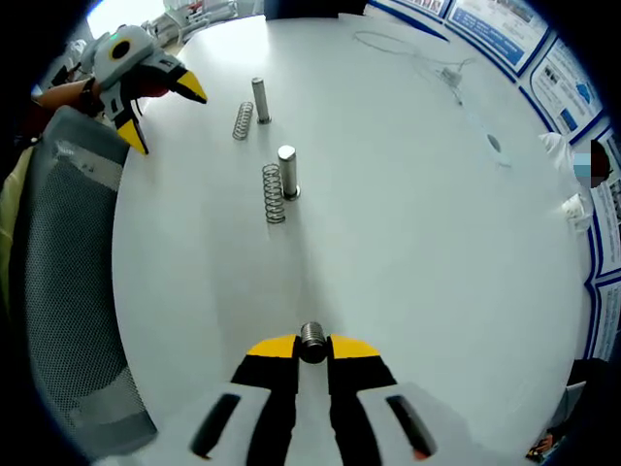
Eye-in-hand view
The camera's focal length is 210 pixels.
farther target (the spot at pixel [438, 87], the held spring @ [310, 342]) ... The spot at pixel [438, 87]
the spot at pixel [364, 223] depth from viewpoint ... 17.2cm
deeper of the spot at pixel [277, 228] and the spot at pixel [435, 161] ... The spot at pixel [435, 161]
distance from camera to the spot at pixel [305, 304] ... 15.3cm
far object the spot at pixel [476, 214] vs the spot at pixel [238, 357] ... The spot at pixel [476, 214]
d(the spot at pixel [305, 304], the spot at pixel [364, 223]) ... 8.3cm
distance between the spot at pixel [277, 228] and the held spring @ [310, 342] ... 9.6cm
